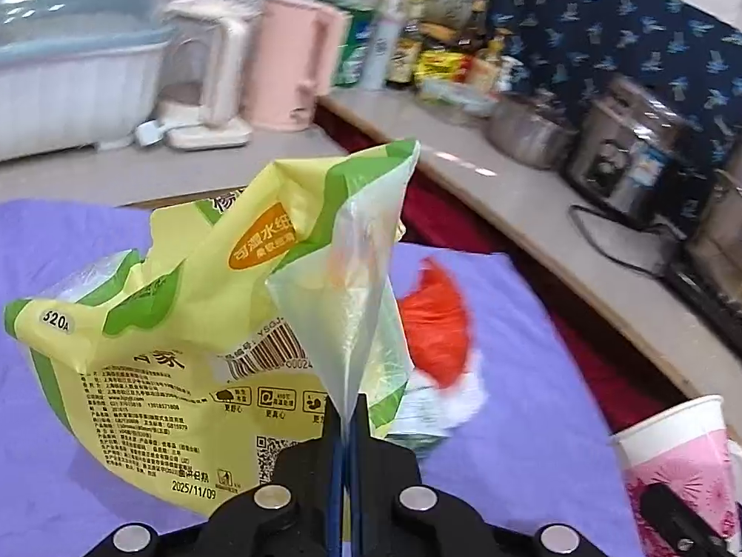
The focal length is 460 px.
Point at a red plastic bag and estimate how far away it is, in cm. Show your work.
Position in the image: (433, 311)
Opposite edges: (422, 266), (451, 385)
Apparent size = √((451 − 422)² + (385 − 266)²) = 122 px
Actual size ≈ 10.1 cm
Distance from the camera = focal length × actual size ÷ apparent size = 460 × 10.1 ÷ 122 = 38.1 cm
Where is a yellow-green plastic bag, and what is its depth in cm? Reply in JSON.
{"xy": [198, 358], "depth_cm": 13.8}
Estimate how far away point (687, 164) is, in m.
0.69
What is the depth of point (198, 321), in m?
0.13
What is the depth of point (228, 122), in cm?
70.1
